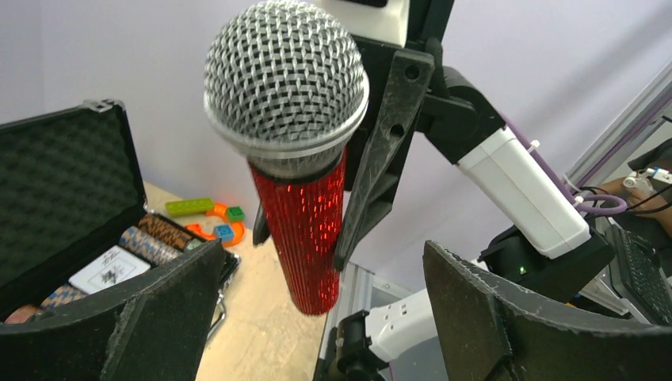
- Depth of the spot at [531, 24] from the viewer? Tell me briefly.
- Somewhere near 0.518 m.
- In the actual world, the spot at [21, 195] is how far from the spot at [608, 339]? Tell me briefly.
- Estimated: 0.614 m.
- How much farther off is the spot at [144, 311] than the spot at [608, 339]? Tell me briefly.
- The spot at [144, 311] is farther by 0.038 m.
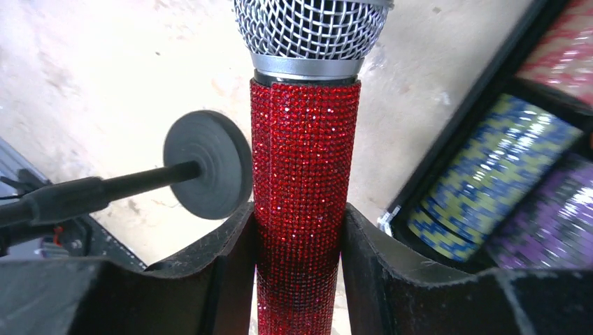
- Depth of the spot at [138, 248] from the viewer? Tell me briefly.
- Somewhere near 0.401 m.
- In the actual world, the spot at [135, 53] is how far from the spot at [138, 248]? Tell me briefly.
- Estimated: 0.246 m.
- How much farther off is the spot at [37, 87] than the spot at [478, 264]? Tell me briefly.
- The spot at [37, 87] is farther by 0.265 m.
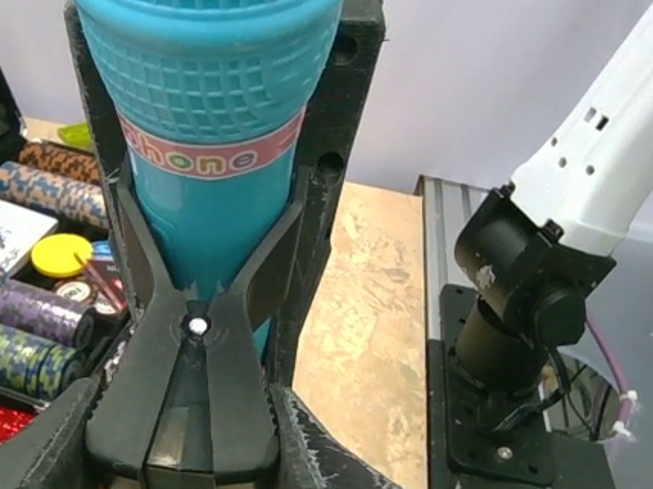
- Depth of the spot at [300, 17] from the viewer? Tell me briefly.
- Somewhere near 0.102 m.
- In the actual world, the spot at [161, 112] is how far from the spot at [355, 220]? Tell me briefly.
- Estimated: 0.576 m.
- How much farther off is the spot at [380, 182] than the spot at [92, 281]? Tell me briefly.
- The spot at [380, 182] is farther by 0.283 m.
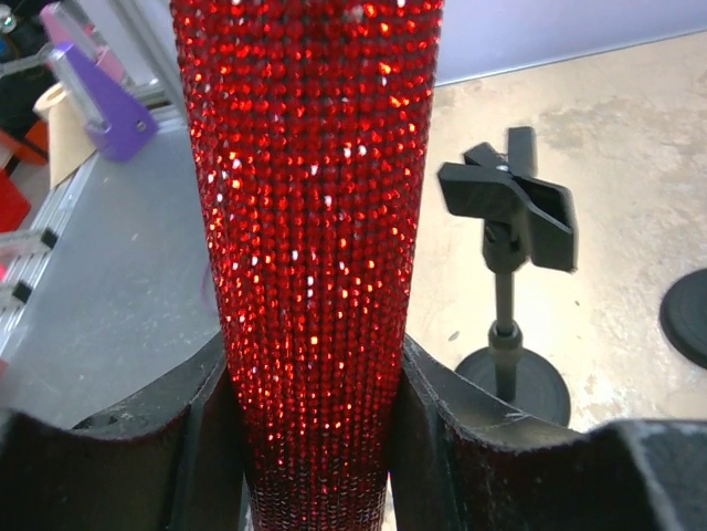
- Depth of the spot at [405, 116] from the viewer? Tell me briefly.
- Somewhere near 0.071 m.
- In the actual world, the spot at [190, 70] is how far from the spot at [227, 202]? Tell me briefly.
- Estimated: 0.020 m.
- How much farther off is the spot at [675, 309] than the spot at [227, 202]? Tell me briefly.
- The spot at [675, 309] is farther by 0.391 m.
